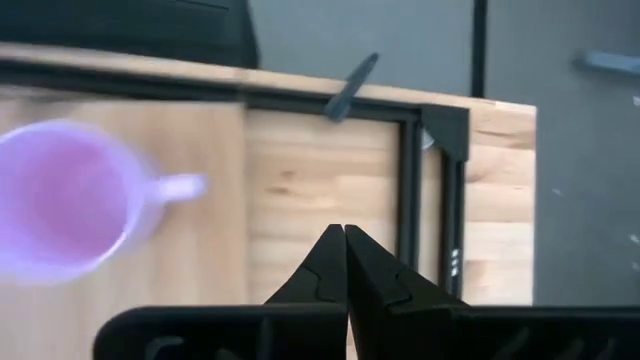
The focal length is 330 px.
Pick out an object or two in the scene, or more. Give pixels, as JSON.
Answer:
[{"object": "mug", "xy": [60, 201]}]

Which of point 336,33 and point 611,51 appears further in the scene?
point 611,51

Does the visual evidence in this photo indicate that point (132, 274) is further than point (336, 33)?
No

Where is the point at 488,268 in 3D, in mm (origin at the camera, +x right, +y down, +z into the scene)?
(210, 104, 395)

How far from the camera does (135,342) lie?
36 mm

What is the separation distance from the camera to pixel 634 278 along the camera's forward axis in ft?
5.261

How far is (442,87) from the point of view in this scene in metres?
1.403

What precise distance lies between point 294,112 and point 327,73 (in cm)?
101.2

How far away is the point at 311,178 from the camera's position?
0.350m

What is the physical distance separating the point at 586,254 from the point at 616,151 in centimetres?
54.5

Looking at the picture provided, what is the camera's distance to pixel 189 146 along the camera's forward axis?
286 mm

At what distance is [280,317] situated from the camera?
3.5 centimetres

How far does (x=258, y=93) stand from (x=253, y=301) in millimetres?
211

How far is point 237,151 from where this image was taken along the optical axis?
0.964 ft

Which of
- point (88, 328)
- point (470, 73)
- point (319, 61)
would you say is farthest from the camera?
point (470, 73)

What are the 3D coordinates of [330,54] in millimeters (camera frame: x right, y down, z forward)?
(51, -518, 1295)

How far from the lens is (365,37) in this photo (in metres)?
1.331

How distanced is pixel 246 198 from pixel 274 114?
0.094 m
